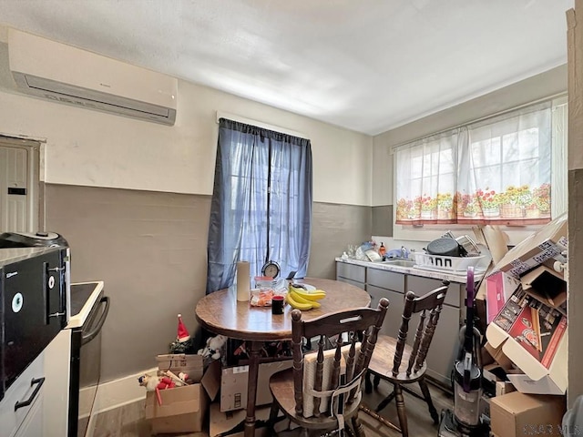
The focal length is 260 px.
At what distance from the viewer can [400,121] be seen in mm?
3066

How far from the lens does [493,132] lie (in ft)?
7.60

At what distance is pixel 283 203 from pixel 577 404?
2260 millimetres

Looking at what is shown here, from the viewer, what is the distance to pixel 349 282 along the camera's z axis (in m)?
2.98

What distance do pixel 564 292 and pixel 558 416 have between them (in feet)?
1.75

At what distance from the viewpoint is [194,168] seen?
2248 mm

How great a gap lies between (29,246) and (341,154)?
2.96m

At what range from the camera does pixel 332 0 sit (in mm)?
1409

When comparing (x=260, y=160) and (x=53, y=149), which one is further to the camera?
(x=260, y=160)

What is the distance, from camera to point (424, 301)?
141 centimetres

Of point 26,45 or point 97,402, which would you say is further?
point 97,402

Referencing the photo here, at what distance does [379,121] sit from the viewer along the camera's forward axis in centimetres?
309

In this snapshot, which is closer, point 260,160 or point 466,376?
point 466,376

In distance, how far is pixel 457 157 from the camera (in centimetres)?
254

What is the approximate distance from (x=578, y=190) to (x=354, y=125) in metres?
2.65

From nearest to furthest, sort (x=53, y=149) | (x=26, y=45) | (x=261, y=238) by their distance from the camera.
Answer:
(x=26, y=45)
(x=53, y=149)
(x=261, y=238)

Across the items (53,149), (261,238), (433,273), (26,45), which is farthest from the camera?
(261,238)

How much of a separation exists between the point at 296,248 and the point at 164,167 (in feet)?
4.84

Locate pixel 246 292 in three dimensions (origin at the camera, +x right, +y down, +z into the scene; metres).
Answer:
(-0.31, 0.50, 1.76)

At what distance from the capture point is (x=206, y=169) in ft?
7.54

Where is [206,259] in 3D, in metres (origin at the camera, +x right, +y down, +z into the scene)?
(-0.75, 0.37, 2.29)

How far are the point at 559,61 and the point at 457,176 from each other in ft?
3.39

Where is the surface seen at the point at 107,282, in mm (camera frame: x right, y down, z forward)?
(-1351, 473, 1908)
